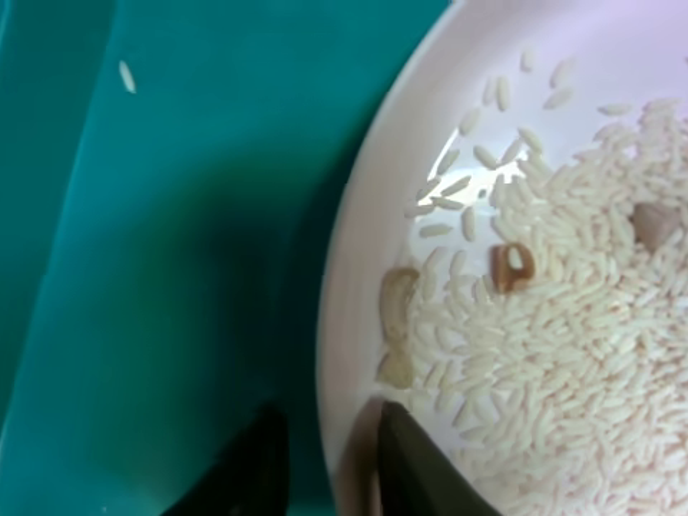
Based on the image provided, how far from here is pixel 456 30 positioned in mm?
89

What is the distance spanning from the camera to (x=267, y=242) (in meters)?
0.102

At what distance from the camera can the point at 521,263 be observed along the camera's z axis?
3.80 inches

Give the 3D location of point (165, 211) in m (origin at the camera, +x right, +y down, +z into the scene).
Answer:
(-0.039, -0.010, 0.101)

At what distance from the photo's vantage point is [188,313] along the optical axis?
0.101 m

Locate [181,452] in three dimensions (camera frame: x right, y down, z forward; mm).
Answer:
(-36, 42, 100)

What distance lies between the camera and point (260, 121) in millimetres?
102

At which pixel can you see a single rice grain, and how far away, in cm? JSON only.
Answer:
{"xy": [126, 76], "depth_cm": 9.9}

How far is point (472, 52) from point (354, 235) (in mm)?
42

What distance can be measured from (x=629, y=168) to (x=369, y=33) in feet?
0.205

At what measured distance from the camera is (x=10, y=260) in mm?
91

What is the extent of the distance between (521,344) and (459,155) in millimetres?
41

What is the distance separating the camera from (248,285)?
0.101 meters

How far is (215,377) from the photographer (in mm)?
101

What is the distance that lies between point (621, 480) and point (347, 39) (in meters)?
0.113
